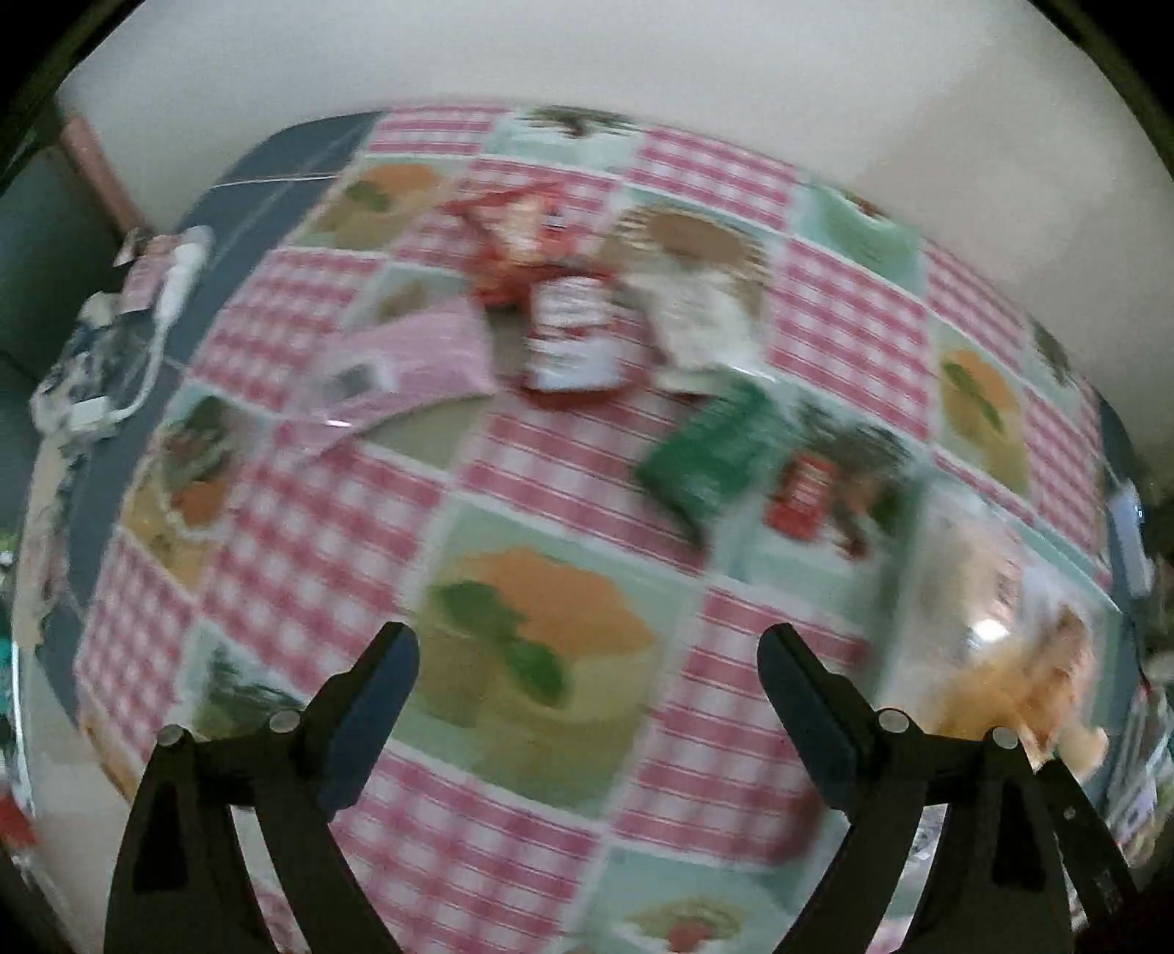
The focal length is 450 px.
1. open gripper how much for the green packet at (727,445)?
39 millimetres.
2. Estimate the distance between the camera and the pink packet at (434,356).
190 millimetres.
